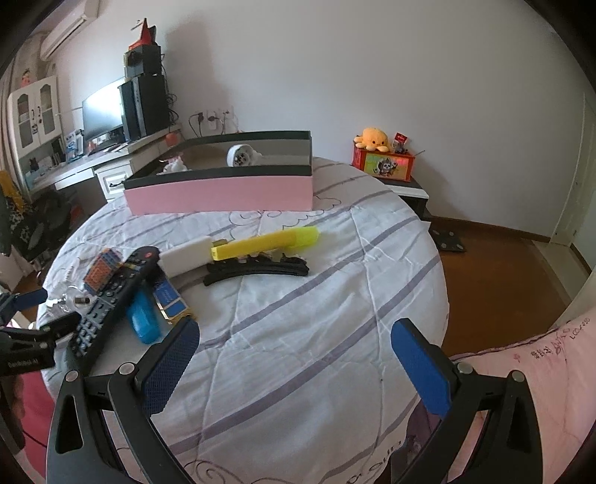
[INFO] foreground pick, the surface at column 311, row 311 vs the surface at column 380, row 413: the surface at column 380, row 413
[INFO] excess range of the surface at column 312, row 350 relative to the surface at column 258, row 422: 3.7 cm
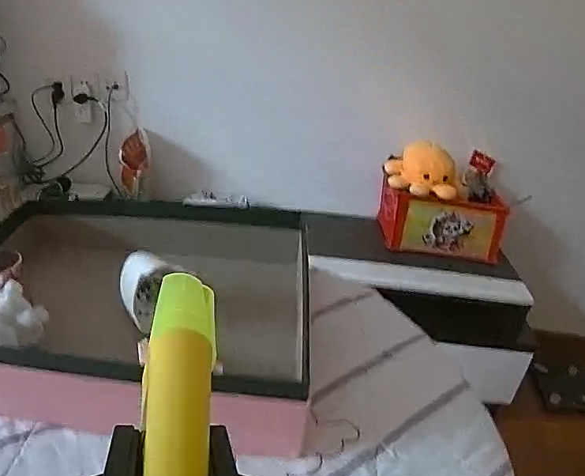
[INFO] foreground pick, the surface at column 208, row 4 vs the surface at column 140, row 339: the surface at column 140, row 339
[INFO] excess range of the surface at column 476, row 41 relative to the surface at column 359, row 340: 85.8 cm
